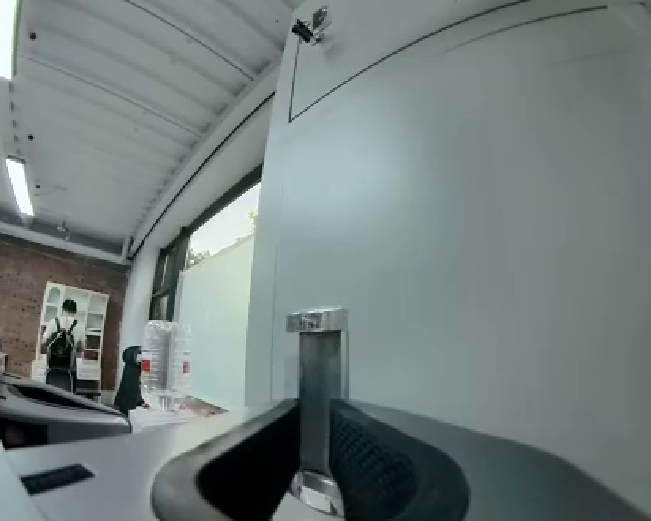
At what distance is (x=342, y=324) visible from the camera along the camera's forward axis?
0.353 feet

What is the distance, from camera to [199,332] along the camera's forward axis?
73.79 inches

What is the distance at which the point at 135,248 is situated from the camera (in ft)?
10.124

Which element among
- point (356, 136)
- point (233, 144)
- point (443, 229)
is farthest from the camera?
point (233, 144)

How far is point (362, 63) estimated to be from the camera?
16.1cm

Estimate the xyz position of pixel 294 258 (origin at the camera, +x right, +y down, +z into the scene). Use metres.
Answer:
(-0.019, -0.002, 0.144)

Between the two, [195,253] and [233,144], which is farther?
[195,253]

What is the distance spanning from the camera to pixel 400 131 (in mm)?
119

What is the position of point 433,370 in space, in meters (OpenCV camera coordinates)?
(0.040, 0.040, 0.078)

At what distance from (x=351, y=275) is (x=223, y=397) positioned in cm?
179.3

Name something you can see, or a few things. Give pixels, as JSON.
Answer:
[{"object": "handle", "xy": [318, 390]}]

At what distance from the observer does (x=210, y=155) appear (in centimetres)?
176.8

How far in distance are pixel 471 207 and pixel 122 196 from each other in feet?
10.925

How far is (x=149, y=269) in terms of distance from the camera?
291.0 cm

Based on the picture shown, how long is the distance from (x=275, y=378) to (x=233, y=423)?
2.14 inches

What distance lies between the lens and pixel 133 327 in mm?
2593

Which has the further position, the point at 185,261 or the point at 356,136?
the point at 185,261

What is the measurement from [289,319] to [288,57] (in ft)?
1.126
